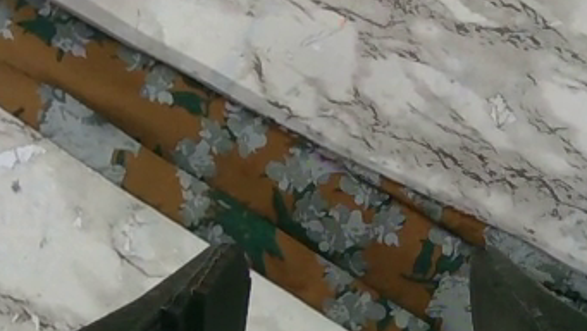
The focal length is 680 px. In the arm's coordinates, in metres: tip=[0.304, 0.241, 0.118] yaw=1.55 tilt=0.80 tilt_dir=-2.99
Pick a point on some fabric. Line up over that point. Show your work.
Fabric: pixel (369, 252)
Going straight down, the gripper lands at: (413, 204)
Offset right in the picture ≈ -0.016 m
Offset up in the picture ≈ -0.017 m
Picture right, in the arm's axes = (cos(yaw), sin(yaw)) = (cos(1.55), sin(1.55)) = (0.021, 1.000)
Picture up, in the arm's axes = (-sin(yaw), cos(yaw)) = (-1.000, 0.021)
Move = offset right × picture right + offset up × picture up = -0.016 × (0.021, 1.000) + (-0.017) × (-1.000, 0.021) = (0.017, -0.016) m
New position = tip + move = (0.304, 0.241) + (0.017, -0.016) = (0.321, 0.225) m
Distance to move = √(0.017² + (-0.016)²) = 0.023 m
Lined up to begin with (within 0.02 m)? 0.023 ≥ 0.02, so no
